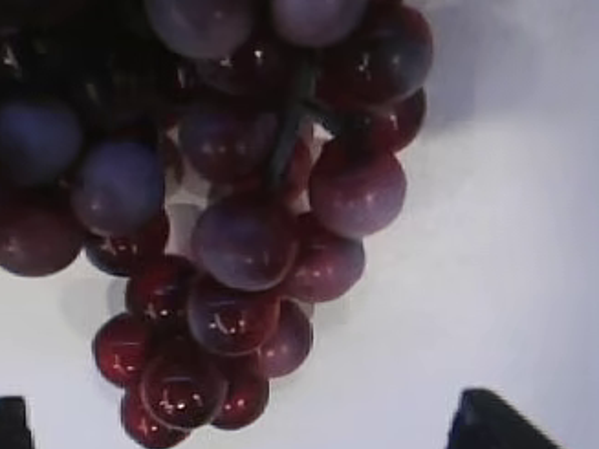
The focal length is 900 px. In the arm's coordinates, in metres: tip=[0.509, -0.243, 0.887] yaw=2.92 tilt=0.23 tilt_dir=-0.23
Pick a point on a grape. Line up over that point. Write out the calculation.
Grape: pixel (151, 99)
Where the gripper would land: (288, 262)
Offset right in the image ~ -0.029 m
Offset up in the image ~ 0.025 m
Image right, in the arm's axes = (cos(yaw), sin(yaw)) = (cos(2.92), sin(2.92)) = (-0.976, 0.220)
Image up, in the arm's axes = (-sin(yaw), cos(yaw)) = (-0.220, -0.976)
Move = offset right * image right + offset up * image up = -0.029 * (-0.976, 0.220) + 0.025 * (-0.220, -0.976) = (0.023, -0.031) m
New position = tip + move = (0.509, -0.243) + (0.023, -0.031) = (0.532, -0.274) m
Distance to move = sqrt(0.023**2 + (-0.031)**2) = 0.039 m
Already lined up (within 0.02 m)? 0.039 >= 0.02, so no
